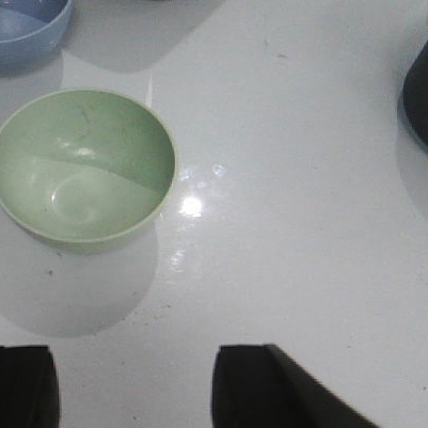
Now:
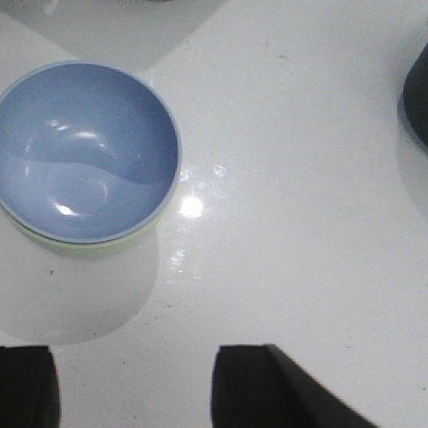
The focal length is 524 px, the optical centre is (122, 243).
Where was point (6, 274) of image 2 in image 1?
[5, 275]
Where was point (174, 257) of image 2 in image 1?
[174, 257]
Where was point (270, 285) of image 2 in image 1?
[270, 285]
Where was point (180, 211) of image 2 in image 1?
[180, 211]
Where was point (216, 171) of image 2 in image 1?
[215, 171]
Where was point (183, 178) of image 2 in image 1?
[182, 178]
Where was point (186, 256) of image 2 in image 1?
[185, 256]
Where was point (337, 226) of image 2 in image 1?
[337, 226]
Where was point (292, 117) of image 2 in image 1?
[292, 117]
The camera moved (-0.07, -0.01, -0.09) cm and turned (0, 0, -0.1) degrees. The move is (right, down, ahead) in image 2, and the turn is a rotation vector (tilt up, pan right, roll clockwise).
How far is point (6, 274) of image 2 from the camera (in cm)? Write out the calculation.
In image 1: (5, 275)
Lens distortion: small
Corrected for the turn = (5, 275) rotated by (0, 0, 0.1) degrees = (5, 275)
Shift in x = 5 − 6 = -1 px, too small to triangulate
Depth ≈ 39.4 cm
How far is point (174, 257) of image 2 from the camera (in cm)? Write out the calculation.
In image 1: (174, 257)
Lens distortion: small
Corrected for the turn = (174, 257) rotated by (0, 0, 0.1) degrees = (174, 257)
Shift in x = 174 − 174 = 0 px, too small to triangulate
Depth ≈ 40.4 cm
